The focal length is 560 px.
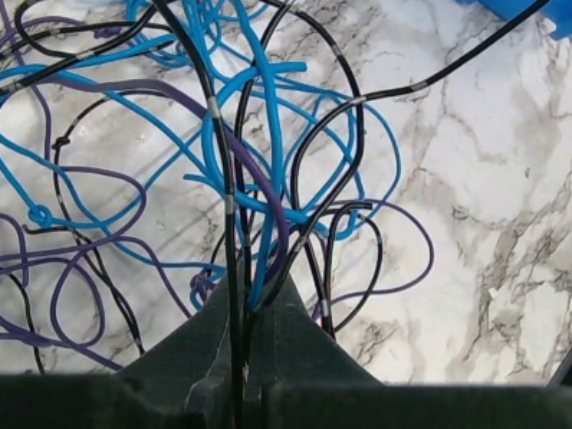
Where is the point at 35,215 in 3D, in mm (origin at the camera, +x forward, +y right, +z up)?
(203, -91, 0)

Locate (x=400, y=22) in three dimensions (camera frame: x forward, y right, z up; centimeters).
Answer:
(31.0, 6.3, 10.6)

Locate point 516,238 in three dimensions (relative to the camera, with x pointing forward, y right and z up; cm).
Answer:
(34.1, 14.0, -1.4)

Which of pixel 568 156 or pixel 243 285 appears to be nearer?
pixel 243 285

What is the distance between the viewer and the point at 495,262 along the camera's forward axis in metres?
0.328

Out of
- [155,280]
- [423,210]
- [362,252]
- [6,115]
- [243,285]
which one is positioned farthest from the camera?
[423,210]

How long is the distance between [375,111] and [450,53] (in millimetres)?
73

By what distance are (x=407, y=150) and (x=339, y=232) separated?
6.6 centimetres

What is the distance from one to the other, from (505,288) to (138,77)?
236 millimetres

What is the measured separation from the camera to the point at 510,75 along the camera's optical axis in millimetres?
356

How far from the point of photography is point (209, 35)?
9.77 inches

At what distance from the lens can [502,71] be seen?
1.152 ft

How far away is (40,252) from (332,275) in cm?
12.9

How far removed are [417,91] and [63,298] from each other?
0.693 feet

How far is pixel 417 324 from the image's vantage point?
0.292 meters

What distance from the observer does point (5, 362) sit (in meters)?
0.194

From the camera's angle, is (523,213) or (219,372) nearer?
(219,372)

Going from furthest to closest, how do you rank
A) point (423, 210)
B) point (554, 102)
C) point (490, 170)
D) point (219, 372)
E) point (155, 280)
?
point (554, 102)
point (490, 170)
point (423, 210)
point (155, 280)
point (219, 372)

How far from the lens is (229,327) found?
100 mm

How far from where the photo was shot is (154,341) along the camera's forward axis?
0.726 feet

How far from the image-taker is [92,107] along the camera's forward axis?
0.719 ft

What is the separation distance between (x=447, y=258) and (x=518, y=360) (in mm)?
81
